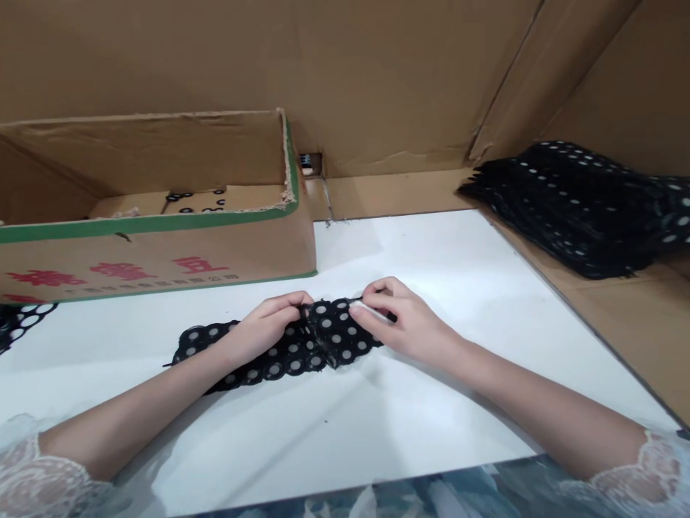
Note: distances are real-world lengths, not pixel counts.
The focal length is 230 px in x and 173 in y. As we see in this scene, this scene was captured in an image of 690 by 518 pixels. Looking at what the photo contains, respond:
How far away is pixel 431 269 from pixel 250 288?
0.26 m

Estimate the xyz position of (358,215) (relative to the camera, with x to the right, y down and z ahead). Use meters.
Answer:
(0.026, -0.106, 0.419)

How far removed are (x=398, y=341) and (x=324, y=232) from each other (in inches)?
10.54

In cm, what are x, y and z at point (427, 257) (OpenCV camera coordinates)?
(12.7, -0.3, 34.4)

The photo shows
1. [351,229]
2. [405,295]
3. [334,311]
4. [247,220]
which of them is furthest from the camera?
[351,229]

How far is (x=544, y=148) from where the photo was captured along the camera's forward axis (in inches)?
13.47

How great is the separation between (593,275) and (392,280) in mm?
278

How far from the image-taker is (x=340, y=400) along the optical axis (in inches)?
8.56

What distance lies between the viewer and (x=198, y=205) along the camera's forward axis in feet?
1.44

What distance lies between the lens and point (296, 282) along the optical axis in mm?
321

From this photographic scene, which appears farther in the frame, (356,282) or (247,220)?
(356,282)

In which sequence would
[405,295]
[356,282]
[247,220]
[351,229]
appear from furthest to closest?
[351,229] → [356,282] → [405,295] → [247,220]

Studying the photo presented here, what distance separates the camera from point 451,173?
50.4 cm

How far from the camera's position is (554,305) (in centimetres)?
27.5

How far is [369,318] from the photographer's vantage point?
21.2 centimetres

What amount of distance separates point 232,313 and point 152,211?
33.3cm

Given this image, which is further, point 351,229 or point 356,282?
point 351,229

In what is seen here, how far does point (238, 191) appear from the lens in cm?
44.8

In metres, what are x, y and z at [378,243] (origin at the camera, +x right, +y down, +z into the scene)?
(0.056, -0.034, 0.372)

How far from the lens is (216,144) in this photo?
0.39 metres

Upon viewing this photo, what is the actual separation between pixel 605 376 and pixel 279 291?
0.38m

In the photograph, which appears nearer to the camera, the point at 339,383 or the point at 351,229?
the point at 339,383

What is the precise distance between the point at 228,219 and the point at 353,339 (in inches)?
7.92
